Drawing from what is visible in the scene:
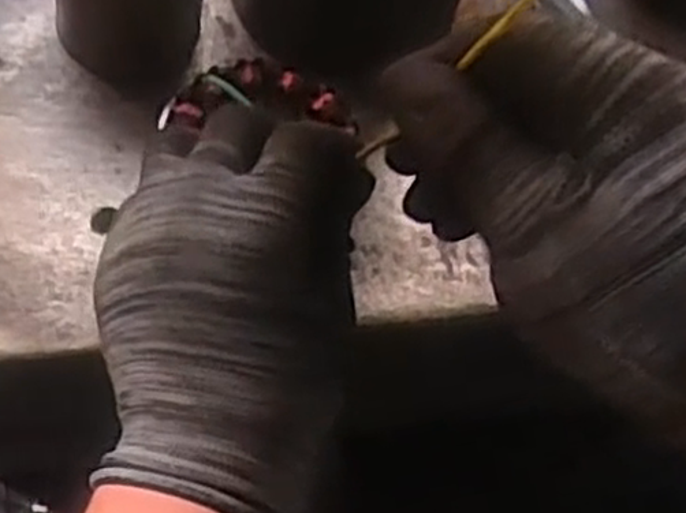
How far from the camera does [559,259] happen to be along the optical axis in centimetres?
30.5

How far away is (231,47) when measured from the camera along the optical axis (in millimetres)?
521

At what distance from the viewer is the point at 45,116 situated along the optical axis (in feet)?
1.556

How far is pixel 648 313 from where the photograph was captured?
1.002 feet

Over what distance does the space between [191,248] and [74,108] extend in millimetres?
178

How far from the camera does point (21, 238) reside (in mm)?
436

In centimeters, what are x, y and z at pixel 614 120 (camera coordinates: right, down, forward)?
(7.2, -3.6, 30.5)

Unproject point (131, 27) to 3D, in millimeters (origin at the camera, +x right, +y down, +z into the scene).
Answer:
(-99, -106, 482)

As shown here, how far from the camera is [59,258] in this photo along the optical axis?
1.423ft

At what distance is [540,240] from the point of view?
30.6cm

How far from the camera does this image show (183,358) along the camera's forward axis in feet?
1.115

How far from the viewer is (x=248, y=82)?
464 millimetres

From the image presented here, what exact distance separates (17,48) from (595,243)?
309 mm

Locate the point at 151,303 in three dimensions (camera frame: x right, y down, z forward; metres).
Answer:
(-0.065, 0.016, 0.343)
